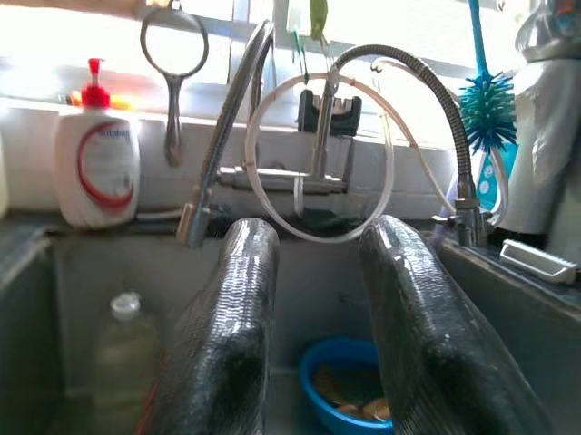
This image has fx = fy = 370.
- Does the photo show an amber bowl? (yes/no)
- No
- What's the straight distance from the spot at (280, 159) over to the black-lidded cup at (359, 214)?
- I can't see the black-lidded cup here.
- The spot at (287, 151) and the spot at (59, 188): which of them is farther from the lens?
- The spot at (287, 151)
- Find a blue bowl. Give the pixel, then the depth in centimetres.
- (349, 384), 50.4 centimeters
- Which is further off, the spot at (268, 282) or the spot at (21, 276)?
- The spot at (21, 276)
